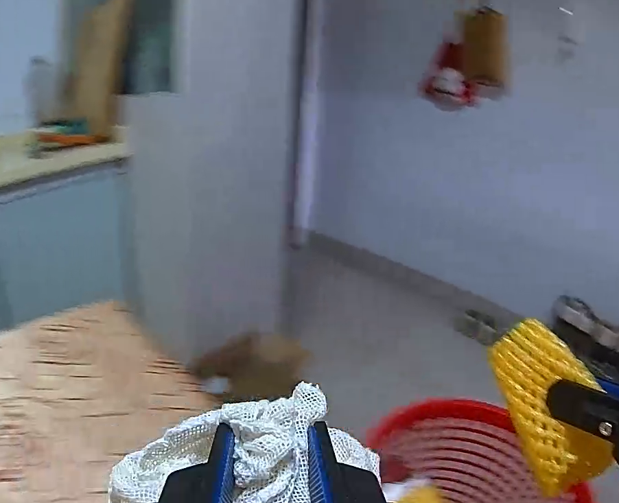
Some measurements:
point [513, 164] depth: 5.6 feet
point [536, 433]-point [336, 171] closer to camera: point [536, 433]
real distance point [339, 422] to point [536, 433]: 3.7 feet
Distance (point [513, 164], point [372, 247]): 3.0 feet
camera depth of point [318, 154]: 7.8 feet
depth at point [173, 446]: 0.4 feet
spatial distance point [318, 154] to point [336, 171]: 0.5 feet
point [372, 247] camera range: 7.6 feet
